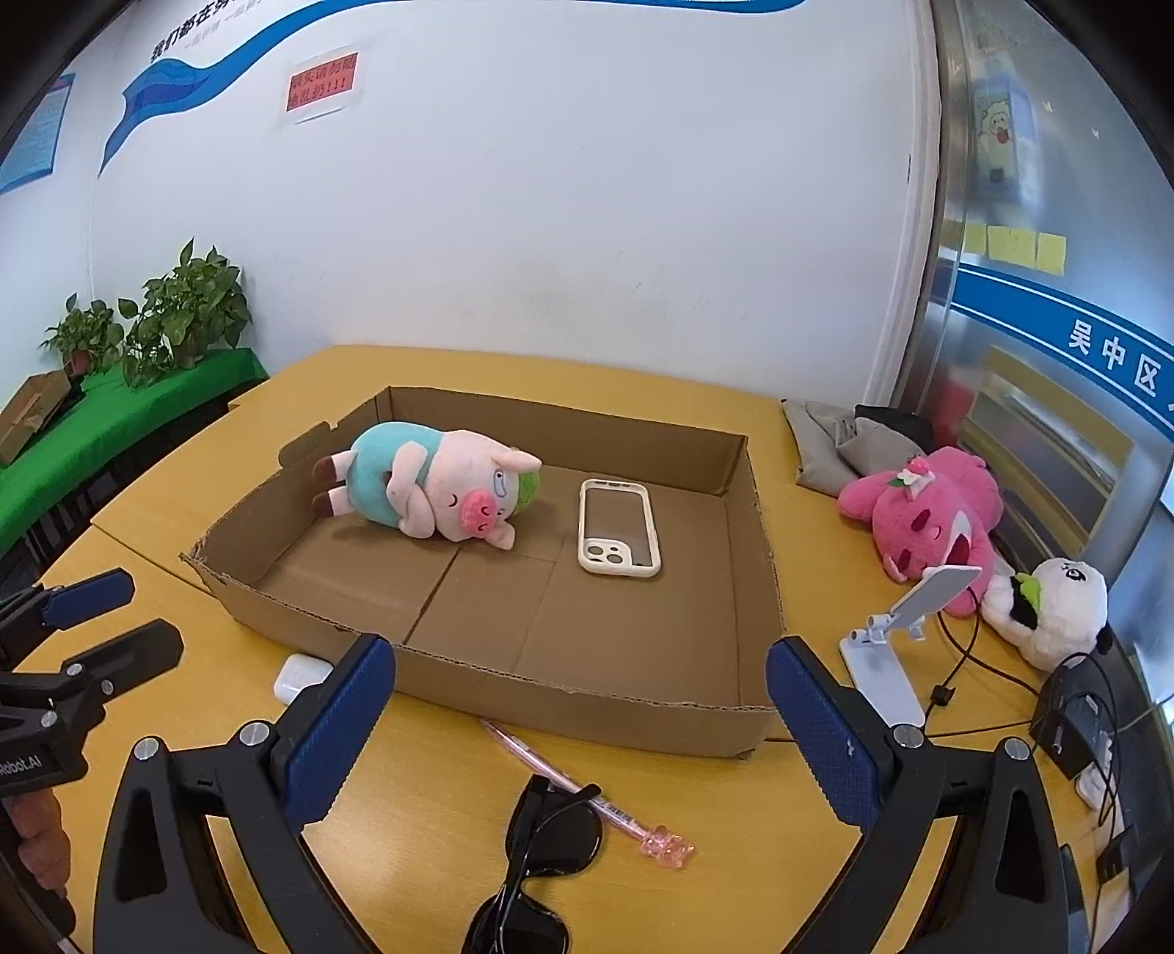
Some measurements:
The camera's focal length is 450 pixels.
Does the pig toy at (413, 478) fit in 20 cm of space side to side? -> Yes
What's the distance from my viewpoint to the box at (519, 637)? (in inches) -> 13.6
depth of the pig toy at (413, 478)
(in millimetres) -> 378
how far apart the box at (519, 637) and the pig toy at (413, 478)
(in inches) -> 6.4
